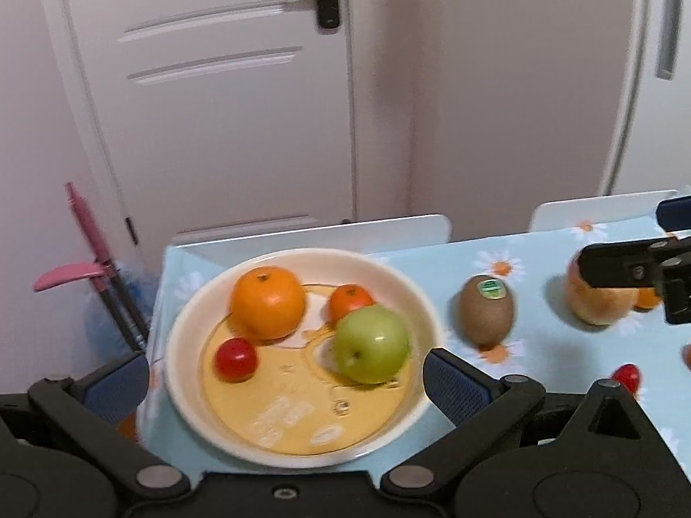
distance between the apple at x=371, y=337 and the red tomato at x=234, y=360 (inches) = 3.8
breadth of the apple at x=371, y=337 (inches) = 2.0
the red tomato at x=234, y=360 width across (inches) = 1.2
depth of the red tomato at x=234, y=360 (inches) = 11.6
